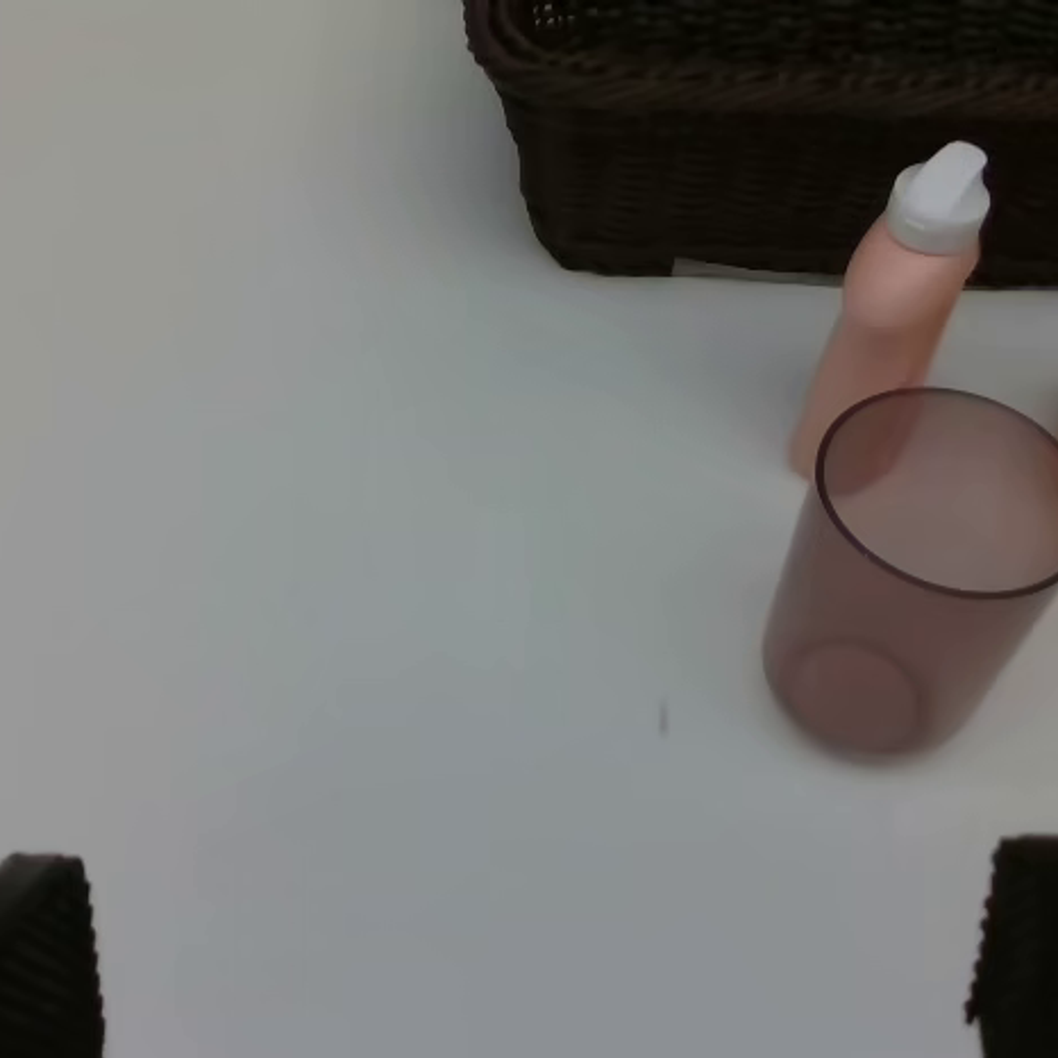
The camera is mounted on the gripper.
**Question:** Measure the width of the cup from the image. In cm, please.
**Answer:** The cup: about 6.4 centimetres.

